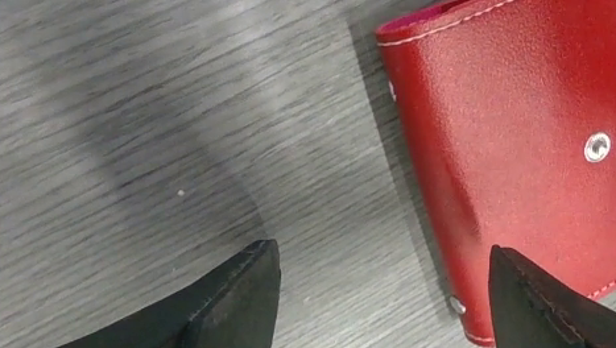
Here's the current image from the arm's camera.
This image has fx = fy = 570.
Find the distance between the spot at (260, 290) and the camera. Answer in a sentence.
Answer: The camera is 5.1 in from the spot at (260, 290).
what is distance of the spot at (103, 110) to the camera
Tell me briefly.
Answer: 5.3 in from the camera.
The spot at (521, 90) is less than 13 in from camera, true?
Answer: Yes
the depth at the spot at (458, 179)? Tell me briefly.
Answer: 5.8 in or so.
